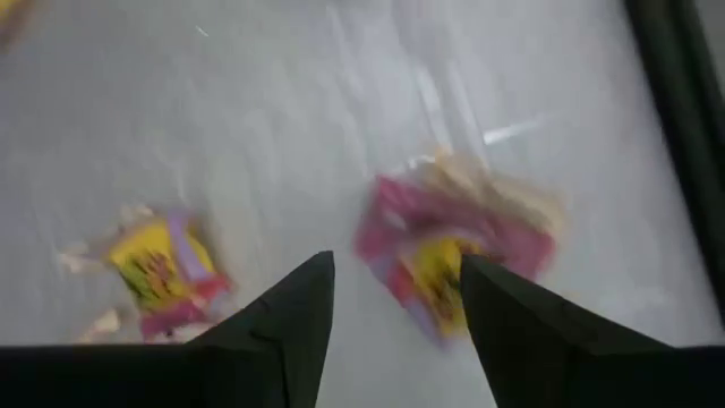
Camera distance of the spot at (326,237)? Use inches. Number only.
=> 9.5
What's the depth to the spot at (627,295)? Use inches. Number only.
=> 8.3
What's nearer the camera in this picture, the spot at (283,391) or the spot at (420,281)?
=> spot at (283,391)
